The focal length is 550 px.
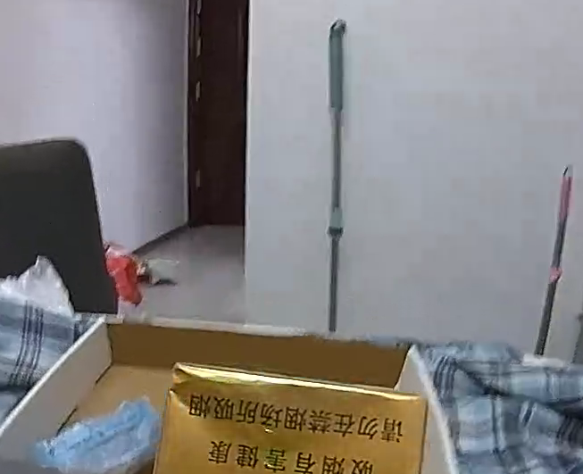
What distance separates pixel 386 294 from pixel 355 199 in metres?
0.266

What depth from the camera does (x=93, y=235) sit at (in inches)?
46.41

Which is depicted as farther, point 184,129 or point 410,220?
point 184,129

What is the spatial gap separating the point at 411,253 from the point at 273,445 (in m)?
1.370

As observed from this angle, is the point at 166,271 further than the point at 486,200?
Yes

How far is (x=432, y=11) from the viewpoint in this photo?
130.6 centimetres

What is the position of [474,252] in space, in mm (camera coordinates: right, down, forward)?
(478, 23, 1394)

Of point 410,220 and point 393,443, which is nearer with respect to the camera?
point 393,443

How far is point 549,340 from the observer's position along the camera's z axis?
1385 mm

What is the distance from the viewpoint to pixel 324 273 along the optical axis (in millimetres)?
1489

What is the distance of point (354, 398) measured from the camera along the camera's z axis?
0.101m

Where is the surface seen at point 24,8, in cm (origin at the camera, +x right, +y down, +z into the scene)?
(-119.7, -116.5, 223.1)

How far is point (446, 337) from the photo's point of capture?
1447 mm

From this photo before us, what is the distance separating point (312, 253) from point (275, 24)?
635 millimetres

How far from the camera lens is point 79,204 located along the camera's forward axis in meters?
1.119

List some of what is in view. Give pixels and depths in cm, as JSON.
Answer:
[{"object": "dark chair", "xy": [20, 220], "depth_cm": 104.4}, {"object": "crumpled blue mask", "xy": [100, 443], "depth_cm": 26.7}]

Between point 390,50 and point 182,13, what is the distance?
121.98 inches

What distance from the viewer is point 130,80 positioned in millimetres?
3327
